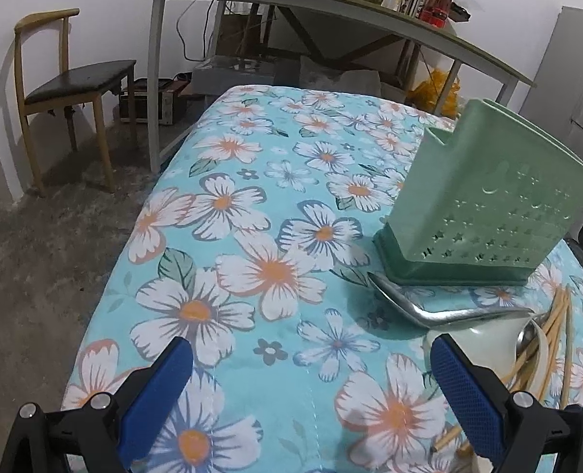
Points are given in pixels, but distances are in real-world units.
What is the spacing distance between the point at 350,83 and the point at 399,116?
0.907 meters

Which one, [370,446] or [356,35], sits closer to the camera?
[370,446]

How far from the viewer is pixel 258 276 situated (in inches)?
7.36

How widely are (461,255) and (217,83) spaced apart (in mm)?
1010

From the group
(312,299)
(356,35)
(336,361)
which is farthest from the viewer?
(356,35)

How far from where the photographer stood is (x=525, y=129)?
129 millimetres

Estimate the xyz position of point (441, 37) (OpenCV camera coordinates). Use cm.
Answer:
(38.5, -54.7, 59.6)

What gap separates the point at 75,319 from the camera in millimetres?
603

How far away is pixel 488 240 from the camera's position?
0.196m

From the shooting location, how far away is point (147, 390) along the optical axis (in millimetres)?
74

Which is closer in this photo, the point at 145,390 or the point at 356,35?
the point at 145,390

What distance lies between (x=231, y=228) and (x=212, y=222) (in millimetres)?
15

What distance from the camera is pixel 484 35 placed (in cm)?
141.2

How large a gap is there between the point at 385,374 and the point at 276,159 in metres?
0.225

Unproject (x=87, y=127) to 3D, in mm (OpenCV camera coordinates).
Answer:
(-1040, -570, 1187)

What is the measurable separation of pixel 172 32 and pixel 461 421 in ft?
6.699

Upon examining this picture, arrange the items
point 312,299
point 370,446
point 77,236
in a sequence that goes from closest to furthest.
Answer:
point 370,446
point 312,299
point 77,236

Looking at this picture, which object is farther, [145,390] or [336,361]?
[336,361]

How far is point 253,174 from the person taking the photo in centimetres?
26.6

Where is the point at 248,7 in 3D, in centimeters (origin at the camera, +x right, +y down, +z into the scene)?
(-26.2, -126.5, 127.5)

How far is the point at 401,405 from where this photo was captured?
13.8cm

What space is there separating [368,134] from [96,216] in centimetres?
90.7

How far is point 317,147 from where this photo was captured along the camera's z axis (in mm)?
340
